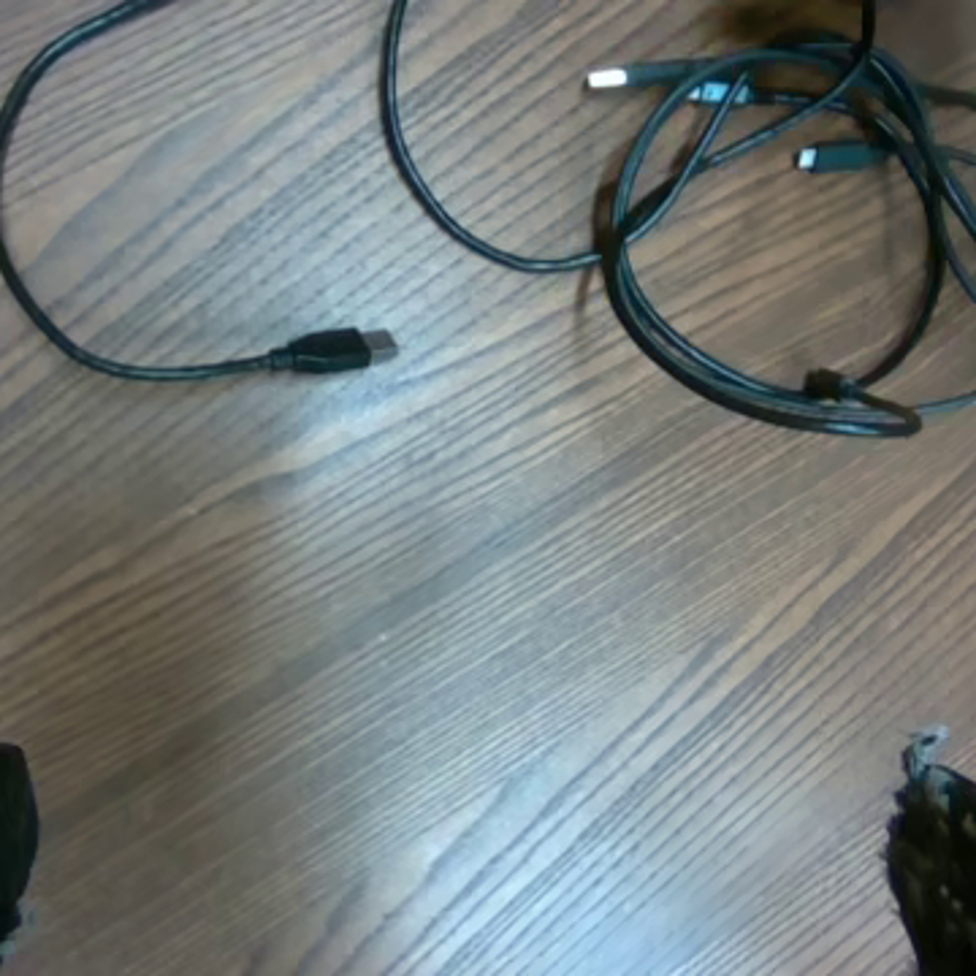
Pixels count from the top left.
Which way should the end effector shift to line up with the small plug located at (337, 351), left or right?
Answer:
left
Suppose you drive the end effector forward by 10 cm. Would you still come up short of the small plug located at (337, 351)? (yes/no)
Answer:
yes
